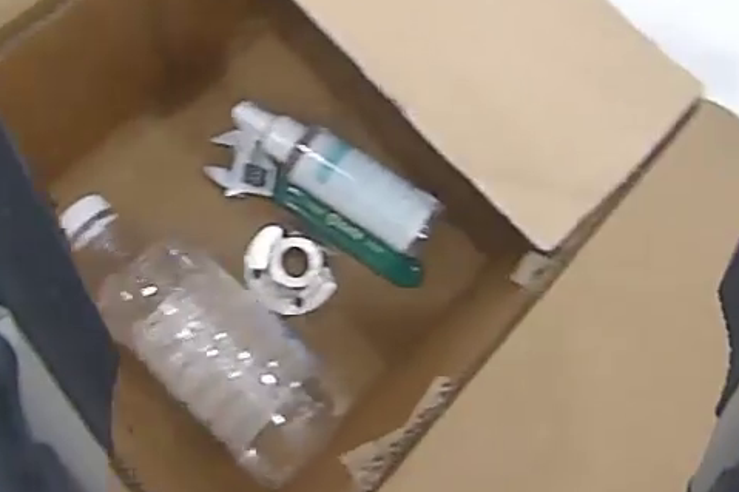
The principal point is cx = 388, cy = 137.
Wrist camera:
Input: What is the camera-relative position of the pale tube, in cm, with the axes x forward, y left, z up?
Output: (44.3, 2.9, -2.7)
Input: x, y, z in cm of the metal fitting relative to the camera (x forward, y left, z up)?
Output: (44.4, 6.7, -7.7)
